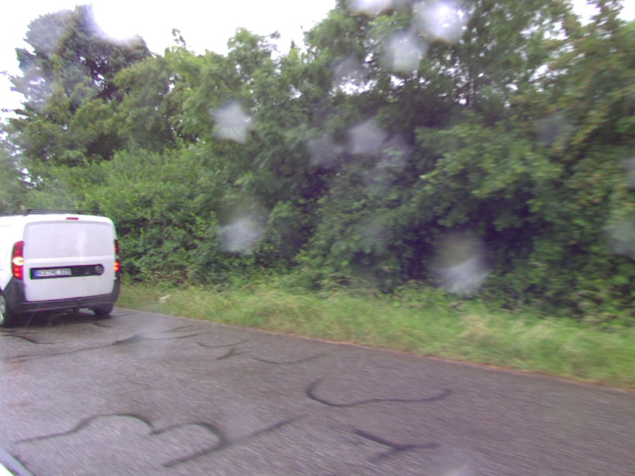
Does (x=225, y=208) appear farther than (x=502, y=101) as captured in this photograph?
Yes

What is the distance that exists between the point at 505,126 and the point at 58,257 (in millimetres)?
7635

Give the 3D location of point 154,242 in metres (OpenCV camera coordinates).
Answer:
(-3.66, 0.08, 12.42)

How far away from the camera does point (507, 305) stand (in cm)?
810

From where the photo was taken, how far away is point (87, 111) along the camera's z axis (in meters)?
21.5

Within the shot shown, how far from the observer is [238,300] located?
927cm

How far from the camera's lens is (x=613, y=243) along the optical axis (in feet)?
22.5

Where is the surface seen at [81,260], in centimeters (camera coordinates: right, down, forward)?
(-389, 35, 925)

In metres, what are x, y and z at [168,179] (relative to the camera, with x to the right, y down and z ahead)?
(-3.77, -1.48, 13.97)

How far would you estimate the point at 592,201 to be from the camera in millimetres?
6901

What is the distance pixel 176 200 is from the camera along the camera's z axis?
1187 cm

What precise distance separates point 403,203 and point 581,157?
9.51ft

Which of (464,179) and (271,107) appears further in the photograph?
(271,107)

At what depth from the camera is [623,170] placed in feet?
21.9

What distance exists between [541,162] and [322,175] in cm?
690

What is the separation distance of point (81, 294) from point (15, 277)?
97cm

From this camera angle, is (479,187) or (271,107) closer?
(479,187)

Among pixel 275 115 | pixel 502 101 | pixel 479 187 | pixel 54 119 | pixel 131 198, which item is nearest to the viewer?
pixel 479 187

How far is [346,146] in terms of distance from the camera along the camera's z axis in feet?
38.4

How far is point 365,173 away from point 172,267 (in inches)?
182

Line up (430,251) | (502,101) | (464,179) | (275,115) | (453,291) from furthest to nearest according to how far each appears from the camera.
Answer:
(430,251) → (275,115) → (453,291) → (502,101) → (464,179)

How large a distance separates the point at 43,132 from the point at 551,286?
19.9 meters

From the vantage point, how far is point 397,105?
8983 millimetres
